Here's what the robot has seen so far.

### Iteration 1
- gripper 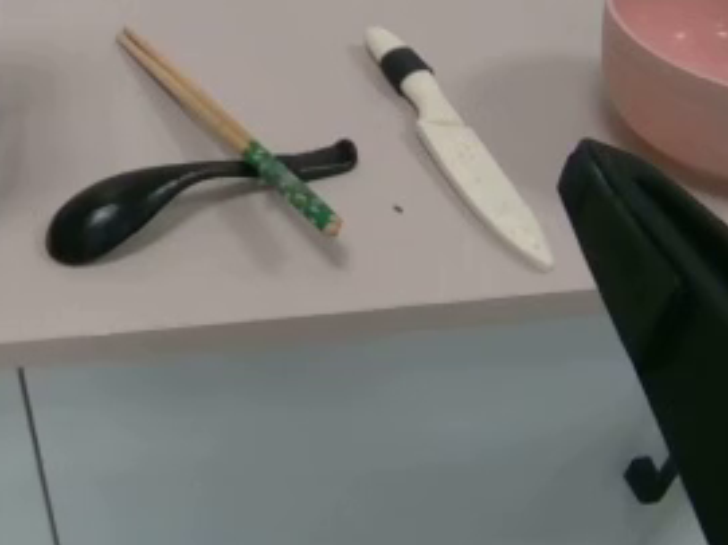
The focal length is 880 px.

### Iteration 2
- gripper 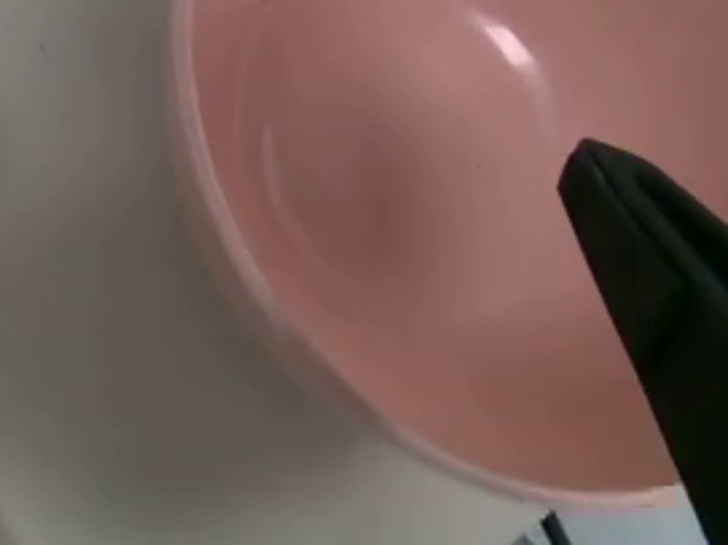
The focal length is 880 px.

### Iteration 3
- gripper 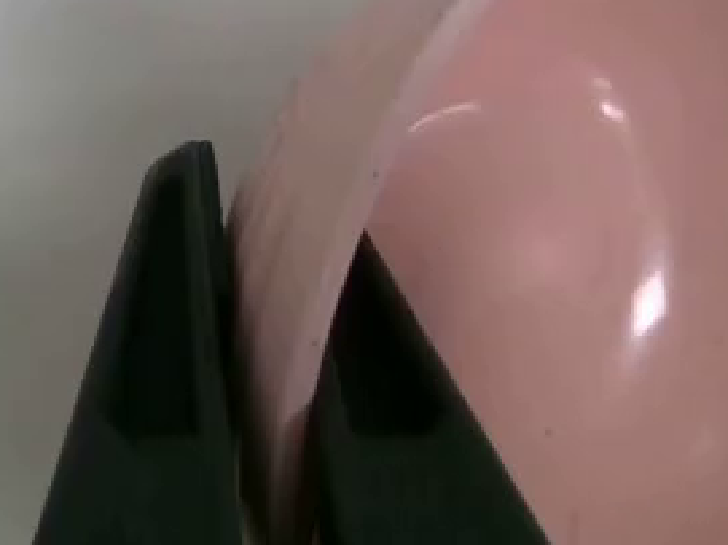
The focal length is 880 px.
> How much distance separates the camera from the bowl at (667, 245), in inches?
Estimated at 7.1in.
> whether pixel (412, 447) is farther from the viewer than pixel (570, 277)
no
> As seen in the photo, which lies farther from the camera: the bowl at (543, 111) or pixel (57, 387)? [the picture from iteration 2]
The bowl at (543, 111) is the more distant one.
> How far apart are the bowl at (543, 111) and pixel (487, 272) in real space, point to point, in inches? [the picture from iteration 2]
~1.8in
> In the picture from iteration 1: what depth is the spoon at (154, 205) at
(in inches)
Close to 15.8in.
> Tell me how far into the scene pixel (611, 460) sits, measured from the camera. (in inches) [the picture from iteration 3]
7.1in from the camera.
